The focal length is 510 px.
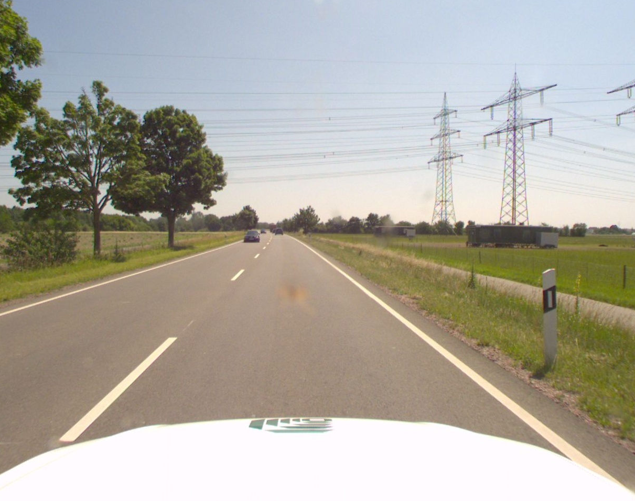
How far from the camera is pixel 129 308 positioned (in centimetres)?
968

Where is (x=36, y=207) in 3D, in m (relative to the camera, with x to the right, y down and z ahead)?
(-13.81, -2.10, 23.88)

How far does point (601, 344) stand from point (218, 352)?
17.0 ft

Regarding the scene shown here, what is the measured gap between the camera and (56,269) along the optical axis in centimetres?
1702

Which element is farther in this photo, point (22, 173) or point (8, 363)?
point (22, 173)

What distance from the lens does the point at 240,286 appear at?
1332 cm

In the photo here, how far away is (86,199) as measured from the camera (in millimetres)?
23058

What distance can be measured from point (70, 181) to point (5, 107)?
513 inches

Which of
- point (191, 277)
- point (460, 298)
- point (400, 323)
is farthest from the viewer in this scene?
point (191, 277)

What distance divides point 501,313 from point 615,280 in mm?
16809

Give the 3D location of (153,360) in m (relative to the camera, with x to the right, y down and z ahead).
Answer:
(-1.94, 1.27, 5.90)

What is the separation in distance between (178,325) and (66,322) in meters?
1.96

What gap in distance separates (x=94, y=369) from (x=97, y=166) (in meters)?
20.5

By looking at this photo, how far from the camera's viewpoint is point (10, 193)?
23.9m

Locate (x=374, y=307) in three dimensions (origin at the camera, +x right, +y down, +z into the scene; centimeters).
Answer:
(104, 105, 987)

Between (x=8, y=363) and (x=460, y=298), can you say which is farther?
(x=460, y=298)

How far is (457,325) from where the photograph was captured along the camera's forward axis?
8.24 meters

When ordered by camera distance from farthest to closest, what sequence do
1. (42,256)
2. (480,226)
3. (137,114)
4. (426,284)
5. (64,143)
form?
(480,226) → (137,114) → (64,143) → (42,256) → (426,284)

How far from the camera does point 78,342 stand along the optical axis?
6.76 meters

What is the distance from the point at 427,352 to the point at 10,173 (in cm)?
2063

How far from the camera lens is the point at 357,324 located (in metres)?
8.17

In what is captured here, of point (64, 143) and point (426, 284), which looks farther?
point (64, 143)

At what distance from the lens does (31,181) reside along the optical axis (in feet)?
68.1
